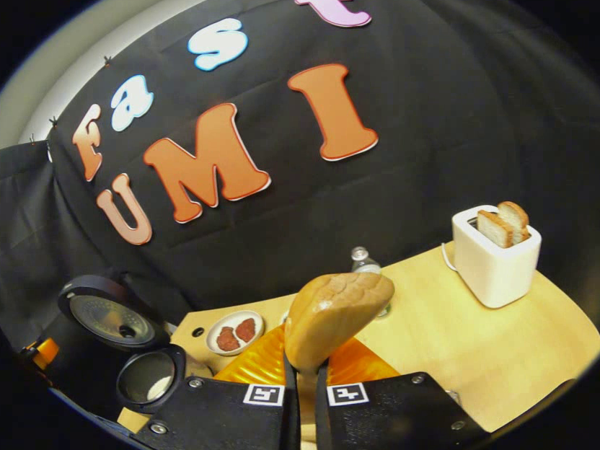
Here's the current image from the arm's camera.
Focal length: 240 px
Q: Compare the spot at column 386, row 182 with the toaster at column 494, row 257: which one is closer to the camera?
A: The toaster at column 494, row 257.
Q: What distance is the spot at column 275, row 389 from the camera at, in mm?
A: 67 millimeters.
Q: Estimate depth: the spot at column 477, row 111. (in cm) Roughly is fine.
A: 46 centimeters.
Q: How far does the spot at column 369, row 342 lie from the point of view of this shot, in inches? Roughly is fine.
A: 16 inches.
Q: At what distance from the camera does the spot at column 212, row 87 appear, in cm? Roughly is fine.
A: 52 centimeters.
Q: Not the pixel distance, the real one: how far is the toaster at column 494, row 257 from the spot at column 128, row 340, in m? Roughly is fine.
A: 0.71 meters.
